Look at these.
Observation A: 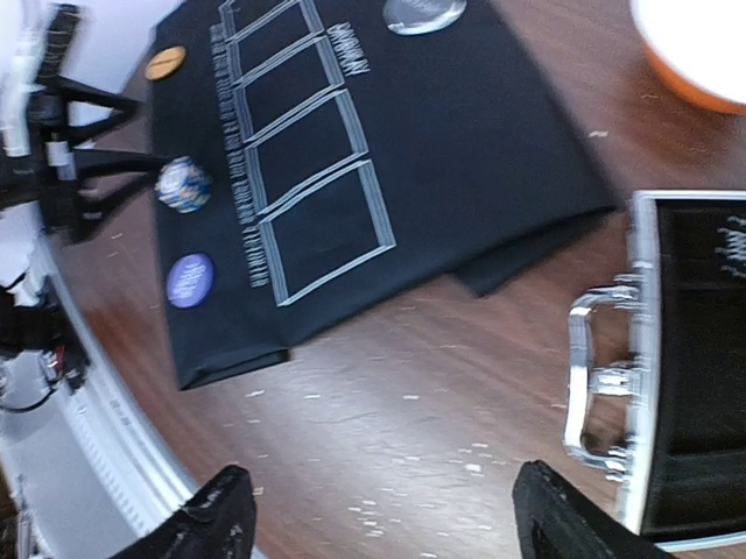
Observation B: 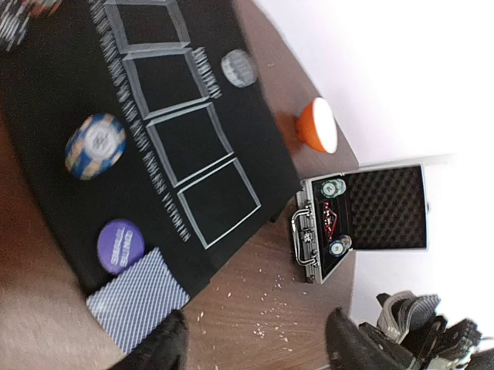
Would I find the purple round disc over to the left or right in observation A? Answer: left
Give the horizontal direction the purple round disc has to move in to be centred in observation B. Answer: right
